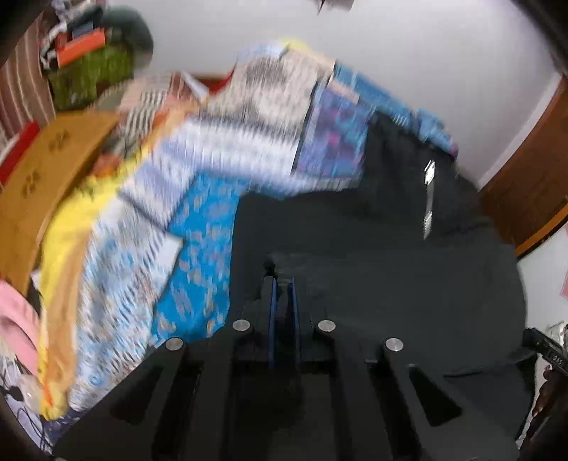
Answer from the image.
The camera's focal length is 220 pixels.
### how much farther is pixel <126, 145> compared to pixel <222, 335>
357 mm

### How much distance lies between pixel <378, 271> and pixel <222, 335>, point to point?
207 mm

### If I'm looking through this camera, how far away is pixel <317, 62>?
426 mm

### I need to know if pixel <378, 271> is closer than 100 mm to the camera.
no

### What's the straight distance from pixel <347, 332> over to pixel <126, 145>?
617 mm

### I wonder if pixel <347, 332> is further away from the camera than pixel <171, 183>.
no

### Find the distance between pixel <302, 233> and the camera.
252 mm

